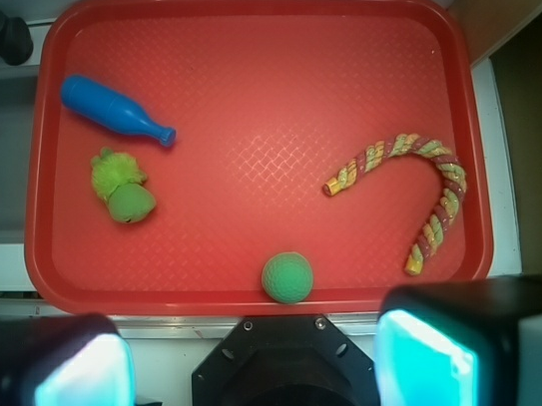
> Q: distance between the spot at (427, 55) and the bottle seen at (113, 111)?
0.322 metres
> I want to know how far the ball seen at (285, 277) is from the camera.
0.271 metres
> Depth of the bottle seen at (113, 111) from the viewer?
0.294 metres
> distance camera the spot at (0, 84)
0.329 metres
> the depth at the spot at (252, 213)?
0.314 metres
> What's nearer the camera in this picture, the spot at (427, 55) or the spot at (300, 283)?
the spot at (300, 283)
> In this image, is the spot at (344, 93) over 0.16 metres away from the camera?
yep
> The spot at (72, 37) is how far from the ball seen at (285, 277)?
0.329 metres
